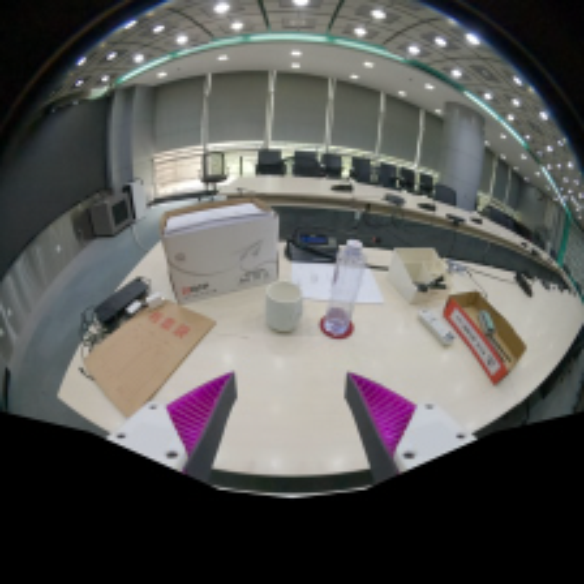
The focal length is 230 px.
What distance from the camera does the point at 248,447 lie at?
324 millimetres

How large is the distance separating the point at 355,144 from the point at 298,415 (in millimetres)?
5780

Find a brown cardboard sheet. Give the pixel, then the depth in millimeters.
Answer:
(144, 353), 447 millimeters

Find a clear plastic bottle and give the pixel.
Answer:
(348, 277)

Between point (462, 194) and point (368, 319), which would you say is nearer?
point (368, 319)

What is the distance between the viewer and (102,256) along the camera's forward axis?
226.0 cm

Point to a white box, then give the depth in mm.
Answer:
(220, 248), 562 mm

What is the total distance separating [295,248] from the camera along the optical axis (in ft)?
2.866

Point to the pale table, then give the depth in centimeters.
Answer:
[288,392], 42.4 centimeters

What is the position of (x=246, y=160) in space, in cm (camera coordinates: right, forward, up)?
(-104.1, 437.4, 288.5)

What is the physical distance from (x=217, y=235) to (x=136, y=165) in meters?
4.535

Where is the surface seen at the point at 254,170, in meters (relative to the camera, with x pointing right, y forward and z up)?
(-0.875, 4.534, 2.677)

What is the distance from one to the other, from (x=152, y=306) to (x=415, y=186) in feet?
21.893

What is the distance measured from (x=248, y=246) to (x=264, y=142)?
4.800 metres

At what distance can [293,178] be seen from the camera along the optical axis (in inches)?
93.64

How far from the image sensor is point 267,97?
139.31 inches

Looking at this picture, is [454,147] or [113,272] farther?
[454,147]

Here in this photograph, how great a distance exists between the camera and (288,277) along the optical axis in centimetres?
74.5

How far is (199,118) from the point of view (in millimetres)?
3499

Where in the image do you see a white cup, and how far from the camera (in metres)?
(282, 306), 0.499 metres

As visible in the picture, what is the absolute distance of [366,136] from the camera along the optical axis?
4.394 metres

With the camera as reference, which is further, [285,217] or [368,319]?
[285,217]

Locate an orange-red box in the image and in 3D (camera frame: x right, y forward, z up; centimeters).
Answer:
(486,324), at (66.0, 55.5, -11.6)
